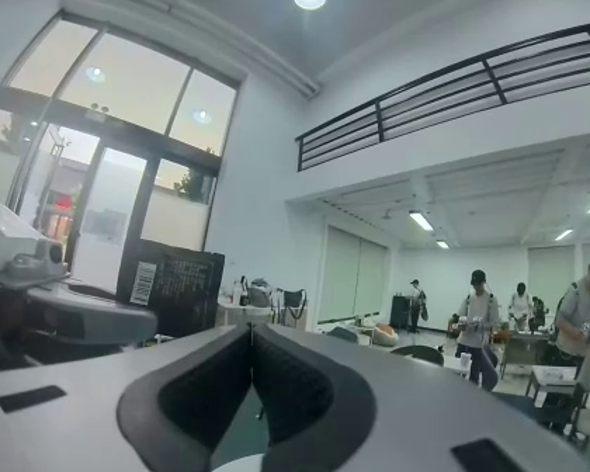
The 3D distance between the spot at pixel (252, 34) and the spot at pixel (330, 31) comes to 5 feet.
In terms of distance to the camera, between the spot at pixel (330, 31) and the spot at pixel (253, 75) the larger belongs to the spot at pixel (253, 75).
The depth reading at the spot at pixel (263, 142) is 13 feet.
